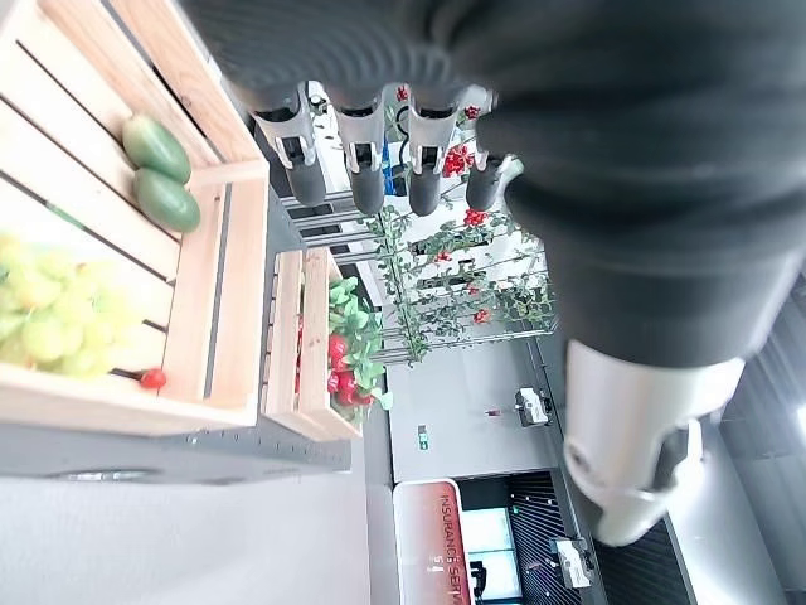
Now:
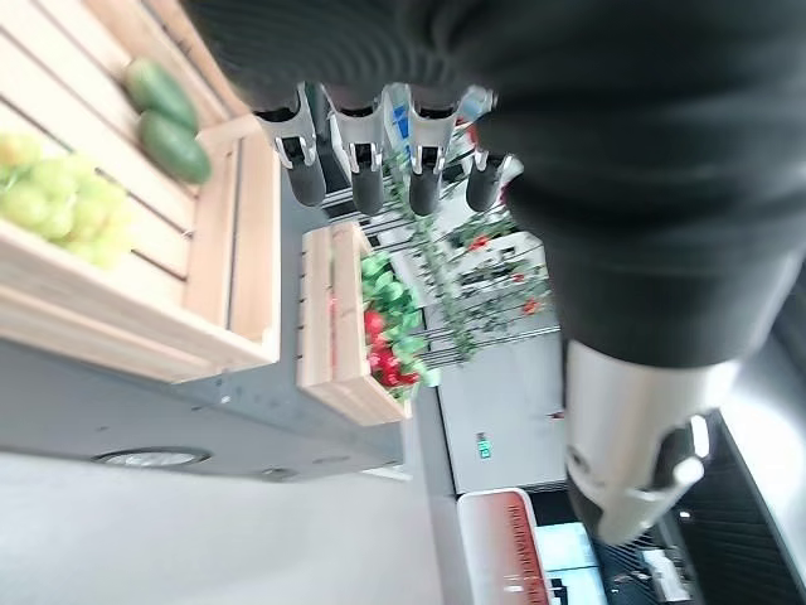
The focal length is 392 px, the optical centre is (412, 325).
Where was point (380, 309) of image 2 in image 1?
[344, 332]
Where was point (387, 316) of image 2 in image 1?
[350, 340]
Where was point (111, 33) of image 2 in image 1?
[113, 92]
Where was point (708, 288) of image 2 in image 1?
on the gripper
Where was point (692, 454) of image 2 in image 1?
on the gripper
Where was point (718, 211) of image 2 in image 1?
on the gripper
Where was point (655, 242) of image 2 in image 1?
on the gripper
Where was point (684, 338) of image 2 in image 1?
on the gripper
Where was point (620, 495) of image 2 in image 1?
on the gripper
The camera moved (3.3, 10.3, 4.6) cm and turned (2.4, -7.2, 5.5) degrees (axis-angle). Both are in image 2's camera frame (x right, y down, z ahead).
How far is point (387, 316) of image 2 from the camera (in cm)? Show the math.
In image 1: (350, 340)
Lens distortion: small
Corrected for the turn = (350, 340) rotated by (-2.4, 7.2, -5.5) degrees = (402, 360)
Disparity in y = 360 - 316 = 44 px
Pixels from centre = 360 - 325 = 35 px
Depth = (focal length × move down - pixels from centre × move ahead) / disparity = (392 × 10.3 - 35 × 4.6) / 44 = (4037.6 - 161) / 44 = 3876.6 / 44 = 88.1 cm
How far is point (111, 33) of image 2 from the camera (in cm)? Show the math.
In image 1: (113, 92)
Lens distortion: small
Corrected for the turn = (113, 92) rotated by (-2.4, 7.2, -5.5) degrees = (172, 156)
Disparity in y = 156 - 33 = 123 px
Pixels from centre = 156 - 325 = -169 px
Depth = (focal length × move down - pixels from centre × move ahead) / disparity = (392 × 10.3 - (-169) × 4.6) / 123 = (4037.6 - (-777.4)) / 123 = 4815 / 123 = 39.1 cm
